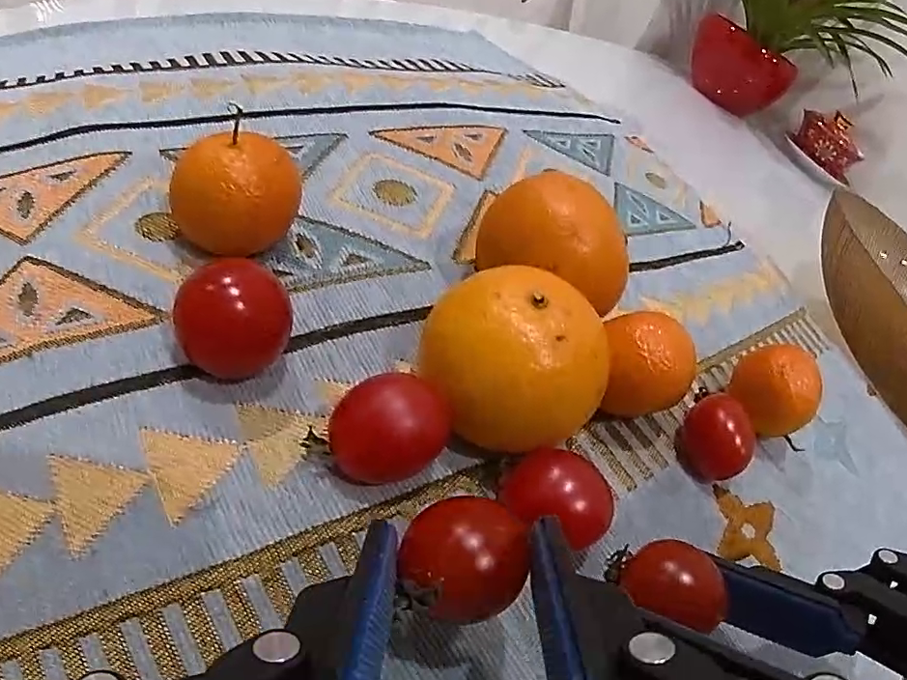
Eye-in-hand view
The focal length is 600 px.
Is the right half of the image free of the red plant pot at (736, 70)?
no
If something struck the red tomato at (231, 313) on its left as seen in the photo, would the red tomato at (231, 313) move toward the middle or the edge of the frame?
the middle
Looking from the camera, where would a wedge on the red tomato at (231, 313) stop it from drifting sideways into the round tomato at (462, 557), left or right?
right
